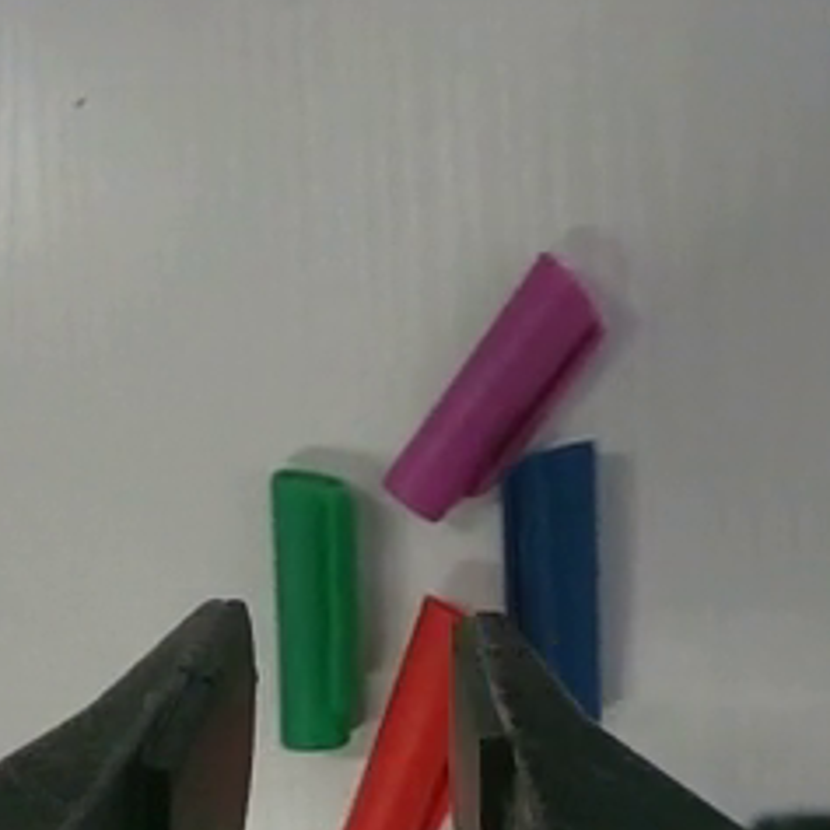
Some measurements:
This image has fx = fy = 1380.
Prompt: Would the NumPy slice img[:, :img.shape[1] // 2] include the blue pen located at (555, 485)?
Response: no

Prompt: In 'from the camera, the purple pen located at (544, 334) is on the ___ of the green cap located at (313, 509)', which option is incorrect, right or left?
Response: left

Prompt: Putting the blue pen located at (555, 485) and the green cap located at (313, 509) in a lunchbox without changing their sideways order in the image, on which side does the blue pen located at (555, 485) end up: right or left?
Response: right

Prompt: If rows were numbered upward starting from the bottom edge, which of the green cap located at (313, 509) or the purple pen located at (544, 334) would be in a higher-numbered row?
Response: the purple pen

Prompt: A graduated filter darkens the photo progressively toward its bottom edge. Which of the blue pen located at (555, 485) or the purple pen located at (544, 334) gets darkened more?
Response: the blue pen

